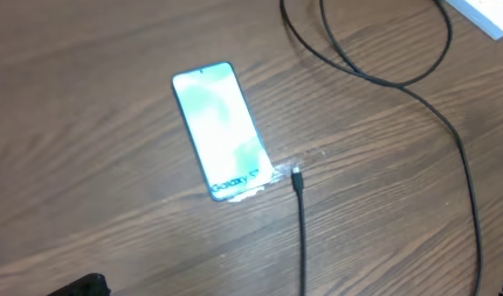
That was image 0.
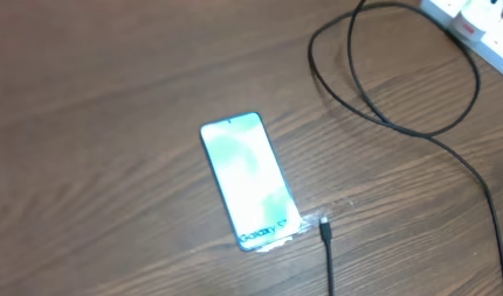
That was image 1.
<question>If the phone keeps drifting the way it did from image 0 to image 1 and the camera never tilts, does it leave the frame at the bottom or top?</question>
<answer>Bottom</answer>
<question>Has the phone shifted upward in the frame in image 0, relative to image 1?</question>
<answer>Yes</answer>
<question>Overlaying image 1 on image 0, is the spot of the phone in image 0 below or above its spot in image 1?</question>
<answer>Above</answer>
